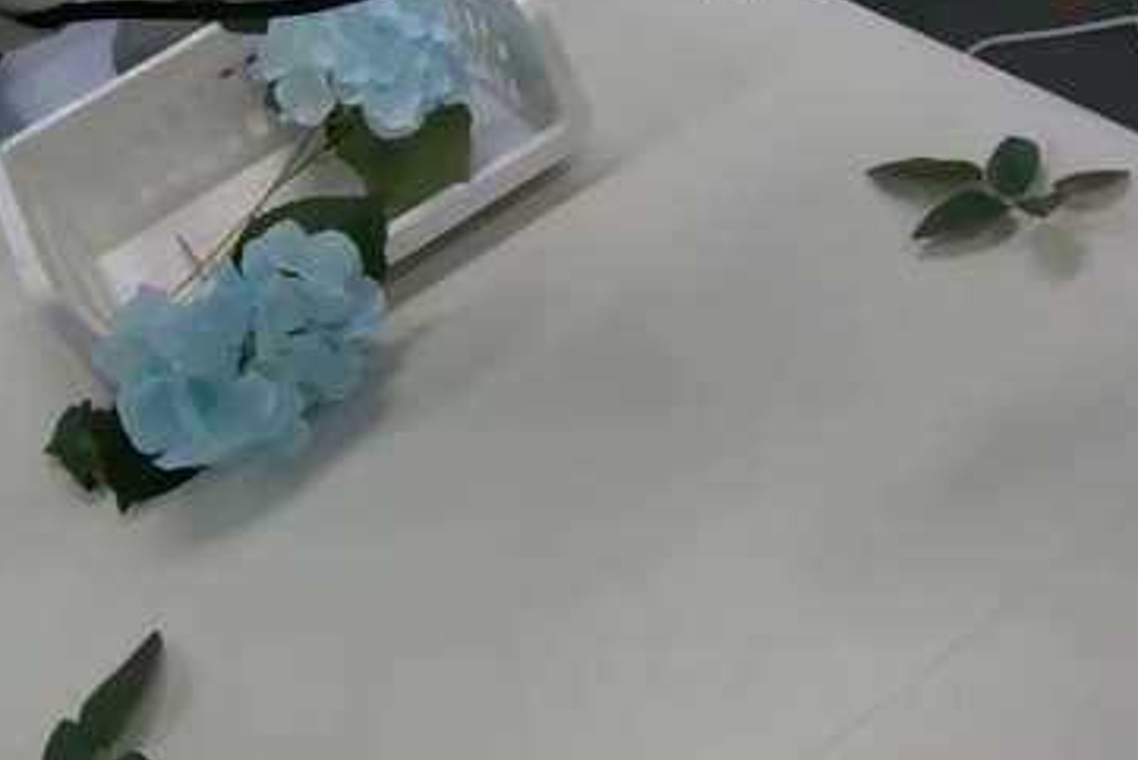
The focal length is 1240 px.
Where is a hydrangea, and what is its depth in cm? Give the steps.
Pixel: (392, 61)
Endpoints: (274, 93), (459, 53)
Size in pixels = √((459 - 274)² + (93 - 53)²) = 189 px
Physical size ≈ 12.2 cm
Distance from the camera = focal length · physical size / size in pixels = 1240 · 12.2 / 189 = 80.0 cm
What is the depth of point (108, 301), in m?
0.90
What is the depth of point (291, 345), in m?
0.73
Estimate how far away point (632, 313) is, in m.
0.74
